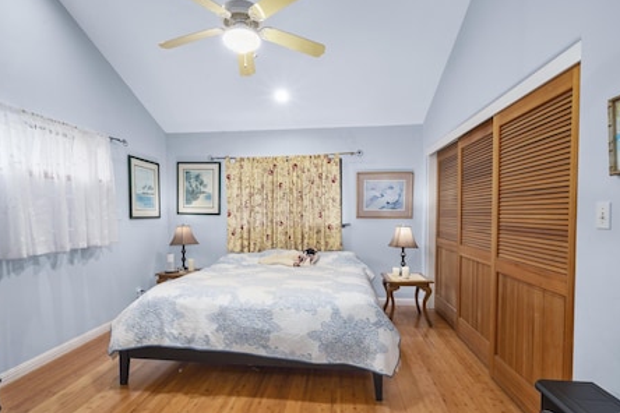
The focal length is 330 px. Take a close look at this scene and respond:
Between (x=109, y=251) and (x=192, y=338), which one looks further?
(x=109, y=251)

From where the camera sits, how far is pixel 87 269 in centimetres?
311

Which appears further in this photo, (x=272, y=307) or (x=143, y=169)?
(x=143, y=169)

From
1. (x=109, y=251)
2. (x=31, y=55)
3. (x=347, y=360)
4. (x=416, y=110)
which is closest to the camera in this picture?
(x=347, y=360)

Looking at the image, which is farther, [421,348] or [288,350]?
[421,348]

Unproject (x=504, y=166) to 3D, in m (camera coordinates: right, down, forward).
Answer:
(1.37, -0.27, 2.41)

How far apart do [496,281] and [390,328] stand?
0.92 metres

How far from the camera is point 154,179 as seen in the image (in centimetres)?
427

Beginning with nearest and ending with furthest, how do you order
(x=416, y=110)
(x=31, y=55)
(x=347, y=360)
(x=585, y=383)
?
(x=585, y=383) < (x=347, y=360) < (x=31, y=55) < (x=416, y=110)

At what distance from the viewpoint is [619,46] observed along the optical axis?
142cm

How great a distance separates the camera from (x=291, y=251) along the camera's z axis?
4.04m

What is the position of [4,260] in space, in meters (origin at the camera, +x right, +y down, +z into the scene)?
(-2.25, 0.40, 2.34)

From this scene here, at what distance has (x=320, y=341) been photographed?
85.5 inches

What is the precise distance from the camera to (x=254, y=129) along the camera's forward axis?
4.57 meters

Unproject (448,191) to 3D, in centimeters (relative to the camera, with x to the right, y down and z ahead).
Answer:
(150, -14, 366)

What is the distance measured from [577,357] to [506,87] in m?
1.70

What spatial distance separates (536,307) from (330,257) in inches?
89.9

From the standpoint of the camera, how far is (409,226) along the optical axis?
4.30 meters

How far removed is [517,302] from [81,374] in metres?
3.21

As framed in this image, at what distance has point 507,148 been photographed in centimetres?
237

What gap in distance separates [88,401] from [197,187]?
2.97m

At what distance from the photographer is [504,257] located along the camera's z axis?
2.36 meters

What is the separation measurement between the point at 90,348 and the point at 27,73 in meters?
2.38
